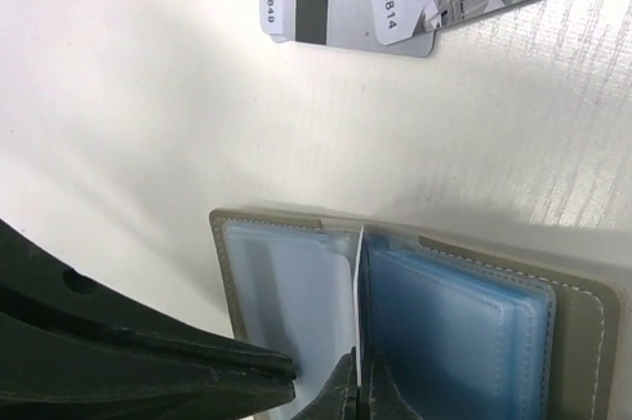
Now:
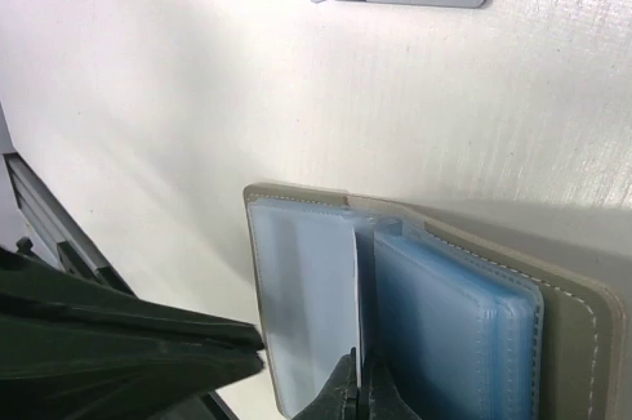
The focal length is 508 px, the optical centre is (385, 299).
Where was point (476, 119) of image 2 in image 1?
[424, 148]
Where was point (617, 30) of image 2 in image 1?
[535, 83]
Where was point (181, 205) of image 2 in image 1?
[133, 224]
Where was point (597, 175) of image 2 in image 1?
[525, 196]
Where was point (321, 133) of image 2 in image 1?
[282, 158]
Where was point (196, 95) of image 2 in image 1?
[153, 120]
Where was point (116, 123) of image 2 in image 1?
[61, 143]
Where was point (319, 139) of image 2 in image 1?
[279, 163]
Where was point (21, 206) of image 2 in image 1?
out of view
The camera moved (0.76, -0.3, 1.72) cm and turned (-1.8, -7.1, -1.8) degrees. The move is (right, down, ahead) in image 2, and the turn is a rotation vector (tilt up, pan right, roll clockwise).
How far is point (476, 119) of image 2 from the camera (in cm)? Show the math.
Match in image 1: (424, 148)
Lens distortion: small
Without the rotation = (424, 148) rotated by (1.8, 7.1, 1.8) degrees = (494, 130)
Parallax in x = 494 - 476 = 18 px
Pixels from centre = 494 - 385 = 109 px
Depth = (focal length · move right - pixels from centre · move ahead) / parallax = (508 · 0.76 - 109 · 1.72) / 18 = (386.08 - 187.48) / 18 = 198.6 / 18 = 11.0 cm
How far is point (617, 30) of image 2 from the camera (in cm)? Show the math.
Match in image 1: (535, 83)
Lens distortion: small
Without the rotation = (535, 83) rotated by (1.8, 7.1, 1.8) degrees = (617, 59)
Parallax in y = 59 - 30 = 29 px
Pixels from centre = 59 - 299 = -240 px
Depth = (focal length · move down - pixels from centre · move ahead) / parallax = (508 · (-0.3) - (-240) · 1.72) / 29 = (-152.4 - (-412.8)) / 29 = 260.4 / 29 = 9.0 cm
